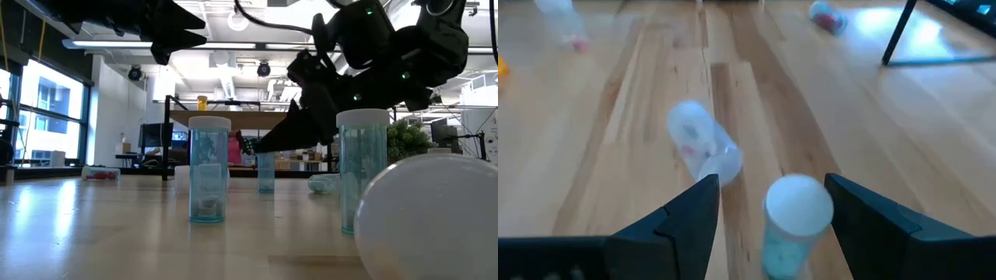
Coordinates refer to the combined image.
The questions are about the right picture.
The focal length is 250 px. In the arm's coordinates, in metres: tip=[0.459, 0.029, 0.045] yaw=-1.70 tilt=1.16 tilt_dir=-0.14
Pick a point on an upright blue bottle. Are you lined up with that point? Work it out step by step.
Upright blue bottle: pixel (794, 221)
Where the gripper would land if lowered straight down: (776, 183)
Error right in the image ≈ 0.005 m
Error up in the image ≈ -0.021 m
Image right, in the arm's axes = (cos(yaw), sin(yaw)) = (cos(-1.70), sin(-1.70)) = (-0.129, -0.992)
Image up, in the arm's axes = (-sin(yaw), cos(yaw)) = (0.992, -0.129)
Move = error right × image right + error up × image up = 0.005 × (-0.129, -0.992) + (-0.021) × (0.992, -0.129) = (-0.021, -0.002) m
Goal = tip + move = (0.459, 0.029) + (-0.021, -0.002) = (0.438, 0.027) m
Distance to move = √((-0.021)² + (-0.002)²) = 0.021 m
Lined up (within 0.02 m)? 0.021 ≥ 0.02, so no
